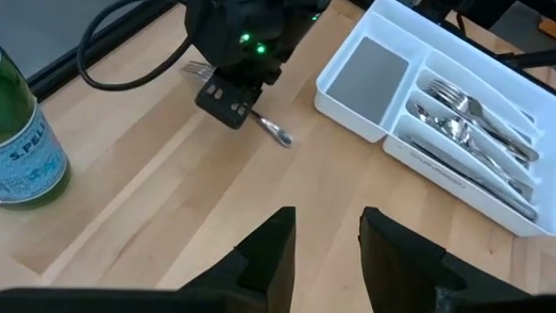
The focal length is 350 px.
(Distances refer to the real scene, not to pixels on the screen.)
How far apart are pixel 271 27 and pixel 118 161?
240 mm

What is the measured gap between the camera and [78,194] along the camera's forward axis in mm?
370

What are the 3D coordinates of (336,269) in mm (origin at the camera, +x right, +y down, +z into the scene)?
(68, 132, 397)

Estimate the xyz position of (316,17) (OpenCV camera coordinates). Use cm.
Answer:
(3.5, -12.6, 31.6)

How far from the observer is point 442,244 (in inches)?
17.63

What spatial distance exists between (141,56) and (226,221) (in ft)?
0.870

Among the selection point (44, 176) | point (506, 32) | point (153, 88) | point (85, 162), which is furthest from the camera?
point (506, 32)

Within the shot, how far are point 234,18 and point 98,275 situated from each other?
273 mm

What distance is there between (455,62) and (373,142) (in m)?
0.235

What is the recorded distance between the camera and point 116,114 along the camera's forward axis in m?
0.429

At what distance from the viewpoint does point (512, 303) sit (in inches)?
1.55

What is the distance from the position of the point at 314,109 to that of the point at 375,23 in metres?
0.228

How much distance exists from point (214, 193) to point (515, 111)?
53.7cm

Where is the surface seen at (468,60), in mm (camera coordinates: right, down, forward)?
(348, -176, 622)

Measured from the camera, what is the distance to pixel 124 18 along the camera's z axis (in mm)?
490

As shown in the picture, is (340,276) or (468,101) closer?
(340,276)

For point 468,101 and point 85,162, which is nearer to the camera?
point 85,162

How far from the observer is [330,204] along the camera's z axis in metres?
0.439

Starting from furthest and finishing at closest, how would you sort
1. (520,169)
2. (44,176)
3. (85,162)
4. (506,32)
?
1. (506,32)
2. (520,169)
3. (85,162)
4. (44,176)

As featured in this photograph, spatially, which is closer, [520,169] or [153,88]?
[153,88]

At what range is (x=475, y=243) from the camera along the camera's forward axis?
46.1cm

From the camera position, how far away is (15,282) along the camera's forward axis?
0.317 metres

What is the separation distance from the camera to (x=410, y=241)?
78 millimetres
